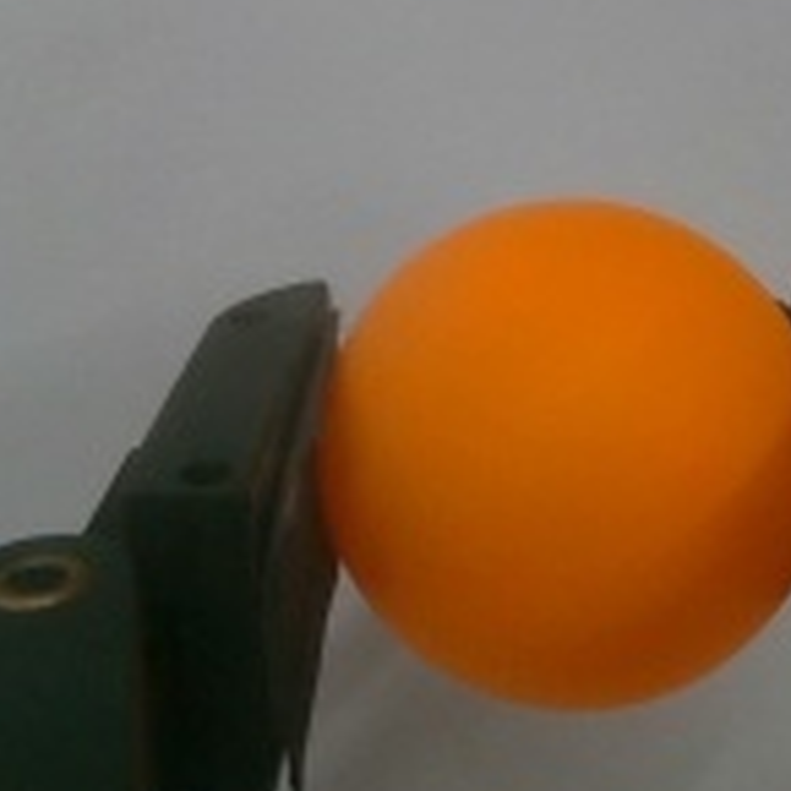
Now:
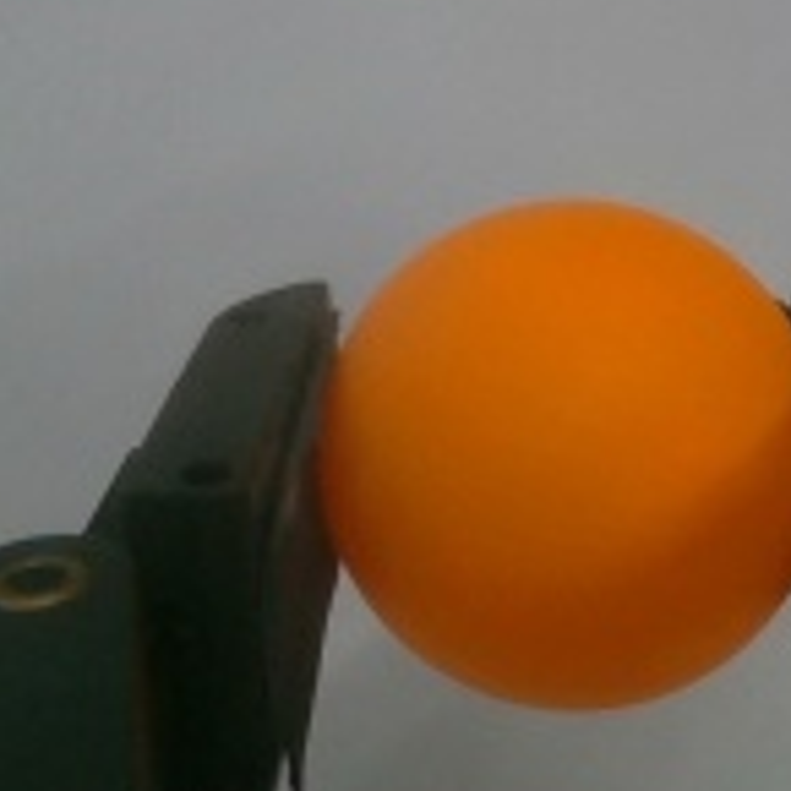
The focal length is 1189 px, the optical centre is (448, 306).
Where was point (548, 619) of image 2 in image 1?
moved
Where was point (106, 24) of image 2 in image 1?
out of view
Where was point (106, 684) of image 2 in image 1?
on the gripper
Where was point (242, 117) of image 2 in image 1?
out of view
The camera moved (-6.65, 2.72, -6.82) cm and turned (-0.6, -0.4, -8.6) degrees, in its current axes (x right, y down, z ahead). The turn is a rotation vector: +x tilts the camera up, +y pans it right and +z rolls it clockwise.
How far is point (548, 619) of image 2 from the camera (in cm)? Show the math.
Same point in image 1: it moved, so can't triangulate
Depth ~ 7.8 cm
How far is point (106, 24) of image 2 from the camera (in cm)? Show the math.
Same point in image 1: out of view, so can't triangulate
Depth ~ 20.1 cm
